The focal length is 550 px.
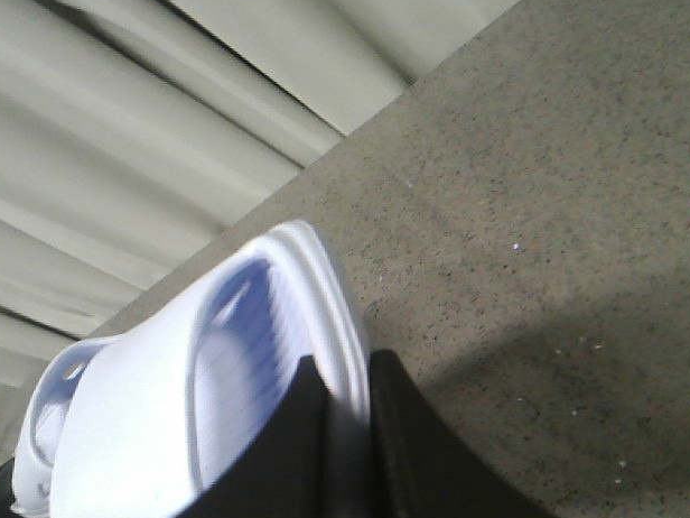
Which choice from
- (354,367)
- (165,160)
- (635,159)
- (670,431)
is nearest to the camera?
(354,367)

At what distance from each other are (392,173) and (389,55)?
140mm

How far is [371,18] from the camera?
0.55 meters

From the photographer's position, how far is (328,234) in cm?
56.8

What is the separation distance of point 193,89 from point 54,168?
0.22 meters

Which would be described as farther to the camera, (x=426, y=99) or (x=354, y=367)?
(x=426, y=99)

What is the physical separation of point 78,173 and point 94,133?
5.7 cm

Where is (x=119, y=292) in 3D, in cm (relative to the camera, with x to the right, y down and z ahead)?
(-35.7, 5.2, 87.8)

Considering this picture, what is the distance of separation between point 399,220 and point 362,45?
0.20 m

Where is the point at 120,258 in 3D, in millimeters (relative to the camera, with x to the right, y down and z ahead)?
(-324, -1, 799)

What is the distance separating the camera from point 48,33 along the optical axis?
53.8cm

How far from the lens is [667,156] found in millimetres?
334

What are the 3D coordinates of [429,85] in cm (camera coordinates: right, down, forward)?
(8.7, -17.8, 56.1)

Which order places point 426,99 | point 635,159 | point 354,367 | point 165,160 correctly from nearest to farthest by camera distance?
1. point 354,367
2. point 635,159
3. point 426,99
4. point 165,160

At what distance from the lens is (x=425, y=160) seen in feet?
1.67

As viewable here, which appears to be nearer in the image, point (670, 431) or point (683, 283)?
point (670, 431)

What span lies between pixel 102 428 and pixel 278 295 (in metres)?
0.06

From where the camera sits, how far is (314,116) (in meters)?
0.62

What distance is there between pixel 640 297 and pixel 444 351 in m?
0.13

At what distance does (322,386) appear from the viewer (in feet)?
0.32

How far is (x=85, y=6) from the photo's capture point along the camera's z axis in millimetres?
523

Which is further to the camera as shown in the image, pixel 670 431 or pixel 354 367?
pixel 670 431

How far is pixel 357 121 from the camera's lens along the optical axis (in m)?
0.62
